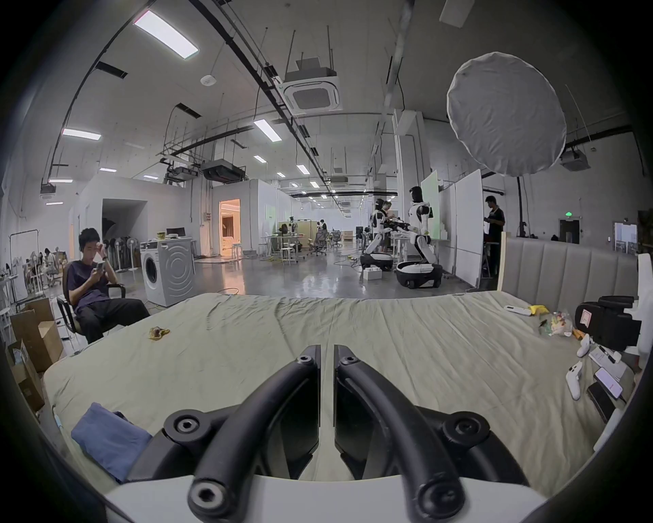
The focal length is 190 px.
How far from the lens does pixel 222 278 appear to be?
381.3 centimetres

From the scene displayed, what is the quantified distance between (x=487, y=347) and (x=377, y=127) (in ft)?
22.967

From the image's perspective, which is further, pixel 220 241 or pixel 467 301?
pixel 220 241

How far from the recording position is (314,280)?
3582 millimetres

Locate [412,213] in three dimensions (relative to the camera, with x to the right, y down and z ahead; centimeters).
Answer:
(128.1, -74.2, 268.1)

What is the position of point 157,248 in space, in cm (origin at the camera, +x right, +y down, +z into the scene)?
(-194.5, -16.6, 165.6)

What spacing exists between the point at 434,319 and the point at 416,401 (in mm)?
463

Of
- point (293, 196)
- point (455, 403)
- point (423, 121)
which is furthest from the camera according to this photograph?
point (293, 196)

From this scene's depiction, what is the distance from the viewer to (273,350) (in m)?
0.535

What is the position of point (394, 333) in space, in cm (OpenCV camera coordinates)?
(23.5, 24.9, 62.2)

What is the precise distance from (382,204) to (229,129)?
5.067 m

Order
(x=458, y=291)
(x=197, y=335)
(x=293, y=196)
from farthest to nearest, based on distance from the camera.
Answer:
1. (x=293, y=196)
2. (x=458, y=291)
3. (x=197, y=335)

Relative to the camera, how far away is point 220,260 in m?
5.686

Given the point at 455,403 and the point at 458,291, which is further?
the point at 458,291

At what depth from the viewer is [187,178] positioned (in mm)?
5735

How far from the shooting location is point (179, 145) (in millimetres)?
4817

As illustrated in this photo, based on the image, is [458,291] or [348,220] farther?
[348,220]

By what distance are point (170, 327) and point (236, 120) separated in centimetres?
598.5

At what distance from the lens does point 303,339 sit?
60.6 centimetres

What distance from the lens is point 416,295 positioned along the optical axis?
2410 millimetres

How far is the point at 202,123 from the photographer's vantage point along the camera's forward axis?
13.825 ft

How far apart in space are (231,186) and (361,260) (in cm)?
586.6

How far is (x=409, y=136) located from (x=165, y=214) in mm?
8810
